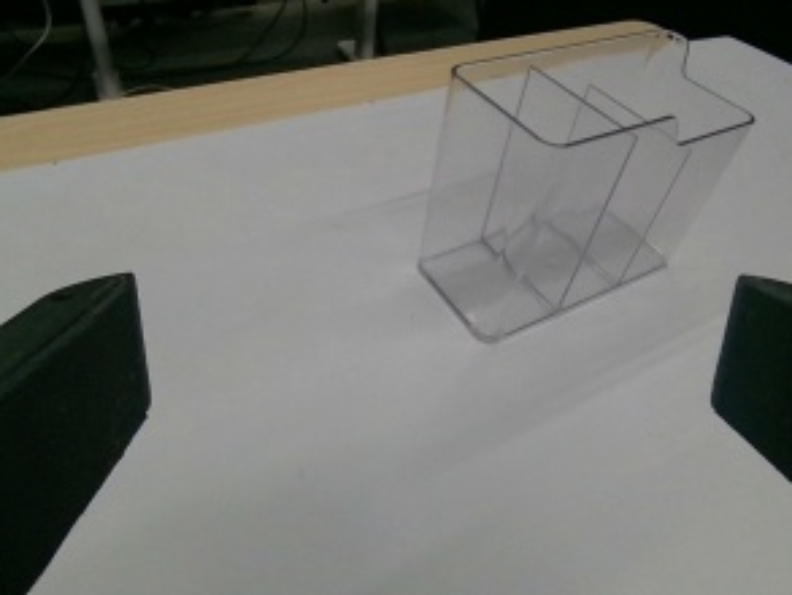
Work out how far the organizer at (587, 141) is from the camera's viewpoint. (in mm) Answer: 194 mm.
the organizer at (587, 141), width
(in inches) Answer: 5.8 in.
